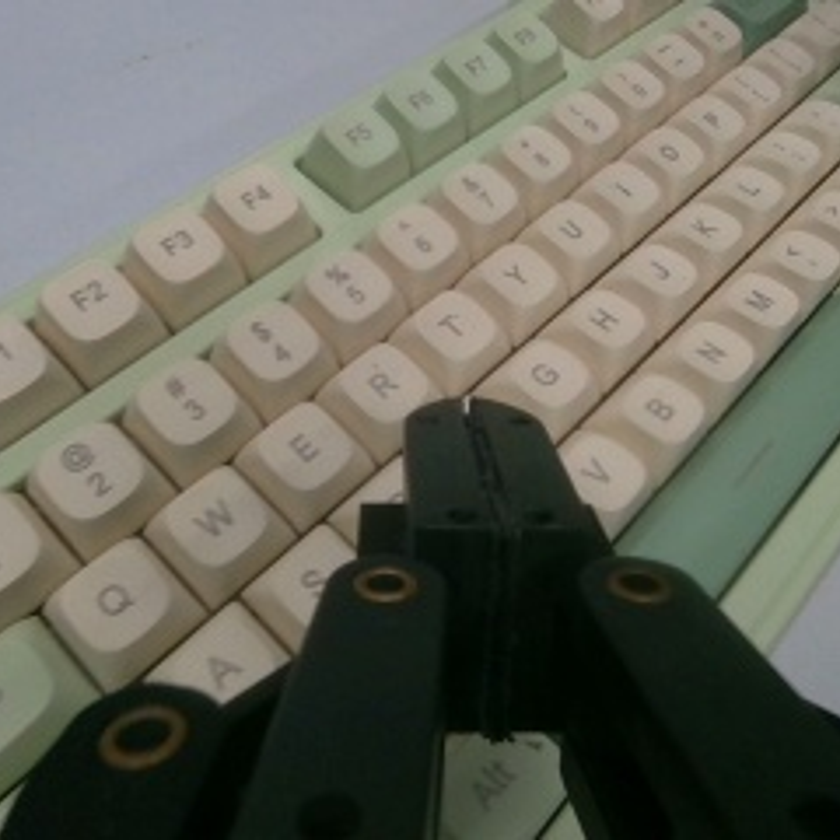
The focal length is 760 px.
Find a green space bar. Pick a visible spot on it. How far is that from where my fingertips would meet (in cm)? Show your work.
Where the fingertips would meet: pixel (450, 471), depth ≈ 11.4 cm
Green space bar: pixel (701, 526), depth ≈ 12.8 cm
Forward = object depth - fingertip depth = 12.8 - 11.4 = 1.4 cm
Right of the fingertips ≈ 4.4 cm
Down from the fingertips ≈ 1.0 cm
Total distance = √(forward² + right² + down²) = √(1.4² + 4.4² + 1.0²) = 4.7 cm
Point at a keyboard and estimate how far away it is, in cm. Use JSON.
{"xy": [670, 222], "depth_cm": 16.7}
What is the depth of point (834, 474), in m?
0.140
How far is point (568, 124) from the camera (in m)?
0.173
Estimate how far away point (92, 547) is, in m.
0.118
